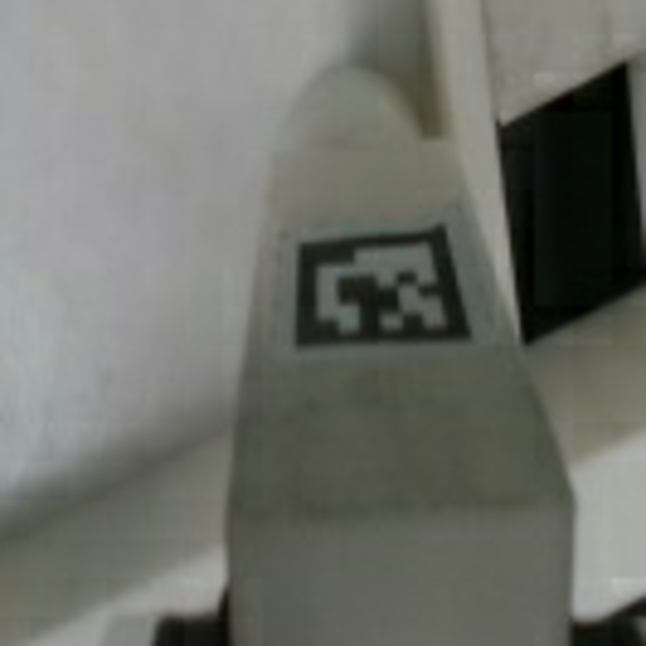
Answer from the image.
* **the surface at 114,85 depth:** 15.0 centimeters
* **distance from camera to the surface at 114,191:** 15.5 centimeters
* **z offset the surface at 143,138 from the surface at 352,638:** 8.5 centimeters
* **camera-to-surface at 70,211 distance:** 15.5 centimeters
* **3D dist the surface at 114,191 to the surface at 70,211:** 0.9 centimeters
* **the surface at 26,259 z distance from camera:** 15.7 centimeters
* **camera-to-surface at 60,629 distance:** 15.0 centimeters
